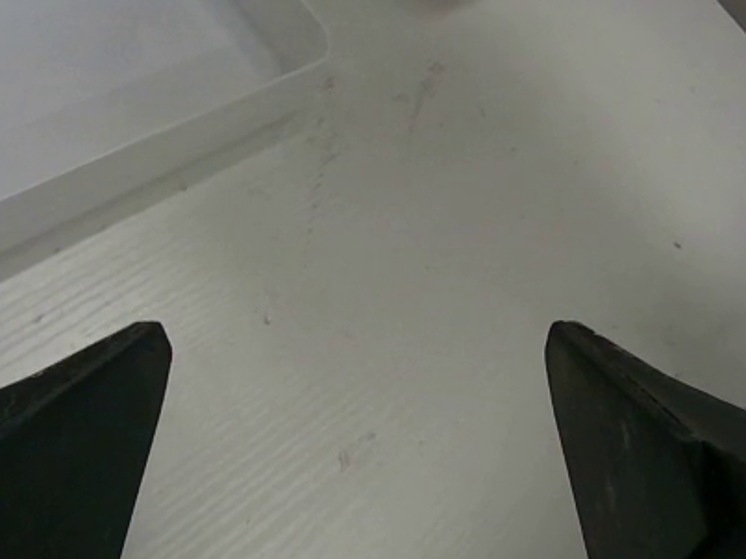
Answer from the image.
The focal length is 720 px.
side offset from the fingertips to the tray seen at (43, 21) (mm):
left 131
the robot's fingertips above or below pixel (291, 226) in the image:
below
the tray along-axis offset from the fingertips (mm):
178
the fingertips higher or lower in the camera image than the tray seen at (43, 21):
lower
